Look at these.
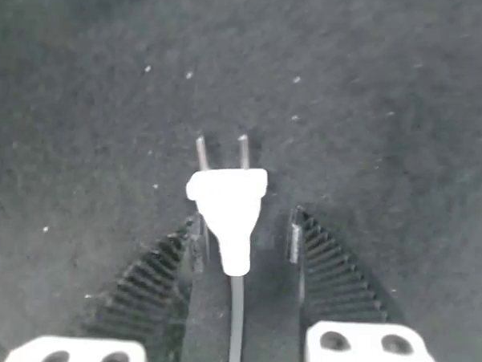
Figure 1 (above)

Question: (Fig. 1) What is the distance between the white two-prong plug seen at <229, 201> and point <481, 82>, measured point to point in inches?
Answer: 3.5 inches

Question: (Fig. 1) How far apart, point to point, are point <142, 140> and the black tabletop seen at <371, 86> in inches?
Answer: 2.9 inches

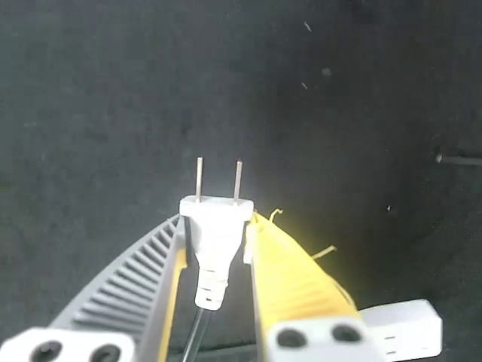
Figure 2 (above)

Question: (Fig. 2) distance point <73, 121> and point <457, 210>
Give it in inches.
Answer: 8.7 inches

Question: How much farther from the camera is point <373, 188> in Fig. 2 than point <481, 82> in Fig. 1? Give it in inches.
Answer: 3.1 inches

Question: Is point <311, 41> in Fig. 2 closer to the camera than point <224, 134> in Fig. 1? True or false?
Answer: false

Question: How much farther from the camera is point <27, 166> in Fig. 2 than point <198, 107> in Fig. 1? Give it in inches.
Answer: 3.0 inches

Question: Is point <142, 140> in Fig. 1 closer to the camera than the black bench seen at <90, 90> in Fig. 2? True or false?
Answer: true

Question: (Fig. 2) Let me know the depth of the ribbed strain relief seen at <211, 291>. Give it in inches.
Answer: 5.2 inches

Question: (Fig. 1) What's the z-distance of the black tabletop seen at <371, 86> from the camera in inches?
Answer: 4.5 inches

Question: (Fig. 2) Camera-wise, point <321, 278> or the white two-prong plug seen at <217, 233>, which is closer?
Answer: point <321, 278>

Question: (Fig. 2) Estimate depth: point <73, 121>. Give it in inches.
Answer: 7.2 inches

